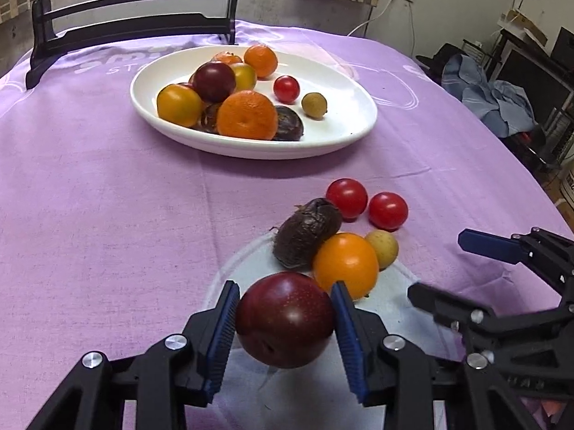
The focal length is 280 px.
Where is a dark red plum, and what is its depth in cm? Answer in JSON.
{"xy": [284, 319], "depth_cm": 9.7}
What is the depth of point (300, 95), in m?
0.32
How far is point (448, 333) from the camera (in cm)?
15.7
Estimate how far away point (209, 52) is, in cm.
31.7
